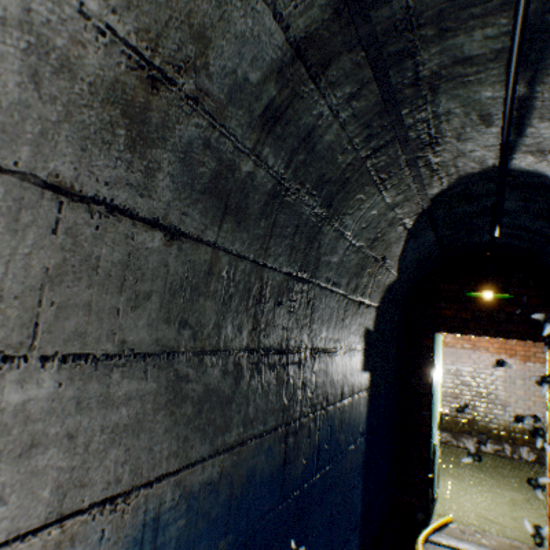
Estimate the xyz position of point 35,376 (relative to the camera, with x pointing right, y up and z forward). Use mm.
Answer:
(-467, -195, 824)

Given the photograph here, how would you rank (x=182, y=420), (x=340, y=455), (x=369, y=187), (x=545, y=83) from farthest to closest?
1. (x=340, y=455)
2. (x=369, y=187)
3. (x=545, y=83)
4. (x=182, y=420)

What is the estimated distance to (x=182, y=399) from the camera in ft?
4.21

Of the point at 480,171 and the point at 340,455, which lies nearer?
the point at 480,171

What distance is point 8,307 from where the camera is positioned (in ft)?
2.51

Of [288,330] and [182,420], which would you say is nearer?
[182,420]

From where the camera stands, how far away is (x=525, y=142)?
231 centimetres

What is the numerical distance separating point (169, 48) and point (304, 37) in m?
0.47

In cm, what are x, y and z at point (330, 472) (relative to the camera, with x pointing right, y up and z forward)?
(32, -118, 275)

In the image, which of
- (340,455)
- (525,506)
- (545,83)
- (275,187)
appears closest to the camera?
(275,187)

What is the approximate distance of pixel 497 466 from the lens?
865 cm

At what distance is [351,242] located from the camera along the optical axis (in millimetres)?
2646

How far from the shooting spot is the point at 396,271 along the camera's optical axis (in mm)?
4076

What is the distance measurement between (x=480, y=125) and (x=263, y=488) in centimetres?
191

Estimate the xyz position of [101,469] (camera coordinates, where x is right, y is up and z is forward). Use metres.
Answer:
(-0.40, -0.44, 1.00)

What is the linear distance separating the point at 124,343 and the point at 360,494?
308 cm

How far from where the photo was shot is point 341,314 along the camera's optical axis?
2.82m

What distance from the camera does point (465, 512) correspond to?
23.2ft

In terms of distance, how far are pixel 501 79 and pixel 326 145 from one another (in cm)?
73

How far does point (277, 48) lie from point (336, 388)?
2099 millimetres

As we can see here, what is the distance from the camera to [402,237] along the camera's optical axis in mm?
3490

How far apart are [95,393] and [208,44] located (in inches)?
34.1

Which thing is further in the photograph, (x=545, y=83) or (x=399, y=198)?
(x=399, y=198)
